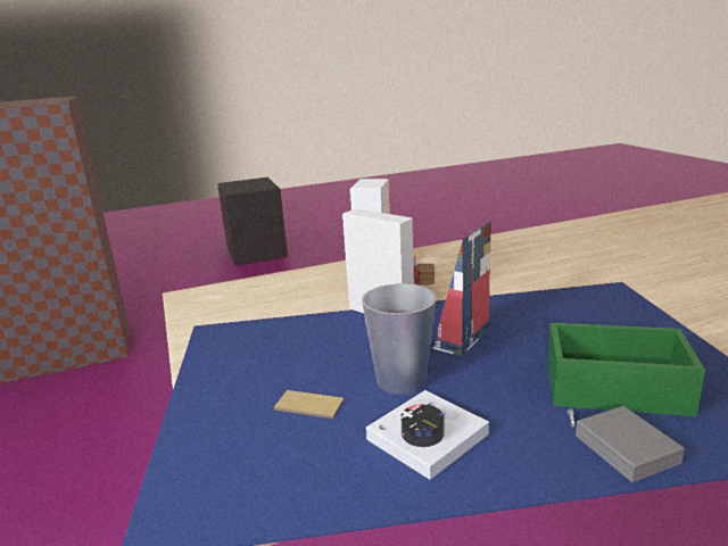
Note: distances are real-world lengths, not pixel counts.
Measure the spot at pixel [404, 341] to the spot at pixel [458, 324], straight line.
11.7 cm
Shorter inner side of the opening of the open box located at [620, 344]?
7.5 cm
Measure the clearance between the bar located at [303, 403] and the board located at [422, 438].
5.2 cm
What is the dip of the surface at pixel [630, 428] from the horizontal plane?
0°
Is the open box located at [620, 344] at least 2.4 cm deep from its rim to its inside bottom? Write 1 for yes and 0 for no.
1
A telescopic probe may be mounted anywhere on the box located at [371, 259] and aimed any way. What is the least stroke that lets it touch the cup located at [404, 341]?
10.0 cm
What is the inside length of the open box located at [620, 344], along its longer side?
12.6 cm
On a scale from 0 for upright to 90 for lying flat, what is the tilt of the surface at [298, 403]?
90°
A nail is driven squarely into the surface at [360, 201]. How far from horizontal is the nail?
0°
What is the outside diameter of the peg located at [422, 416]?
4.2 cm
